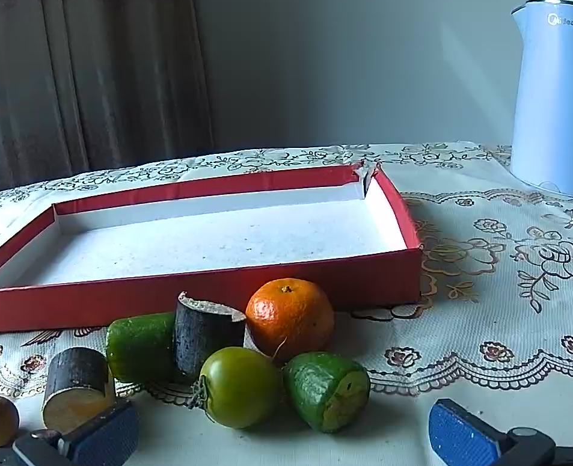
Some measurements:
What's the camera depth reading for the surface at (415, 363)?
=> about 208 mm
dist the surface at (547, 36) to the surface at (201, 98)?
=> about 1100 mm
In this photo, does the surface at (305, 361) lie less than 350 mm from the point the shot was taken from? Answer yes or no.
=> yes
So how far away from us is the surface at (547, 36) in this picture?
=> about 408 mm
